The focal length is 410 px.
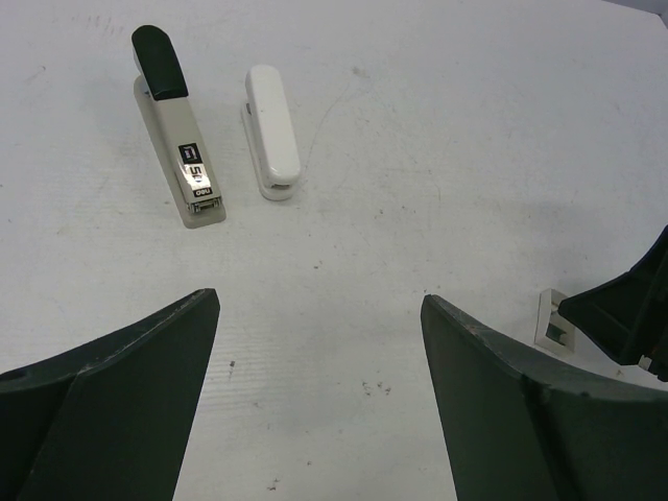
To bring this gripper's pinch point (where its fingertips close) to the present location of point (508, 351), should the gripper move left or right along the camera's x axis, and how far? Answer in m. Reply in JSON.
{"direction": "right", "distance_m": 0.044}

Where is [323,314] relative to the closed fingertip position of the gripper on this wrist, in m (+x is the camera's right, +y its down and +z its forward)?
(-0.002, 0.028, 0.163)

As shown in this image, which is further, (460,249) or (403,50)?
(403,50)

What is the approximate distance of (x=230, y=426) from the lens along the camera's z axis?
0.863 ft

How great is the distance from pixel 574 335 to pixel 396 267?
179 millimetres

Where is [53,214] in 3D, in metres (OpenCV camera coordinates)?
(-0.196, -0.029, 0.286)

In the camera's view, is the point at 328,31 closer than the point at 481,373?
No

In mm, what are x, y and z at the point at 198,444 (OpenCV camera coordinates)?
(-83, 118, 254)

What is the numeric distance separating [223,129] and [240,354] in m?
0.195

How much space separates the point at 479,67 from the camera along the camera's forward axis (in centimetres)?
50.6

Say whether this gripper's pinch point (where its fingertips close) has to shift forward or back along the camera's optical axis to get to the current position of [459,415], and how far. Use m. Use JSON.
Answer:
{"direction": "back", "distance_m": 0.046}

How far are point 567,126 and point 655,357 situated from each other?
34.8 centimetres

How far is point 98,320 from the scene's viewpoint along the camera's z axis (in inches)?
10.49

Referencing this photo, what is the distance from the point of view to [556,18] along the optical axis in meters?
0.617

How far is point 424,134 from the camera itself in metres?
0.426

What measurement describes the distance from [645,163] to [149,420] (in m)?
0.637

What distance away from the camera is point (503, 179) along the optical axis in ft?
1.421

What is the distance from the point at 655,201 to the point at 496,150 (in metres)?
0.224

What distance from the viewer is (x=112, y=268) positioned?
282 millimetres

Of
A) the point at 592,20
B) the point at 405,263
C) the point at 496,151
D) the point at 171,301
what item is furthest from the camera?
the point at 592,20

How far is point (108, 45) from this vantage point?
0.360 meters

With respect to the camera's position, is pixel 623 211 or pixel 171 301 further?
pixel 623 211

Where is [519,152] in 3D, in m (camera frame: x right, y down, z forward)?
(0.210, -0.115, 0.458)

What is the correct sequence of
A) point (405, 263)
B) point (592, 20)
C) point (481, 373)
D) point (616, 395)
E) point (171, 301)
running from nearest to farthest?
point (616, 395) → point (481, 373) → point (171, 301) → point (405, 263) → point (592, 20)

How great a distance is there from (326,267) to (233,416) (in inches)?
5.09

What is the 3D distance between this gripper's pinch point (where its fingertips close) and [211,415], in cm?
16.0

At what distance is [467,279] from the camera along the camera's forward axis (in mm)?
364
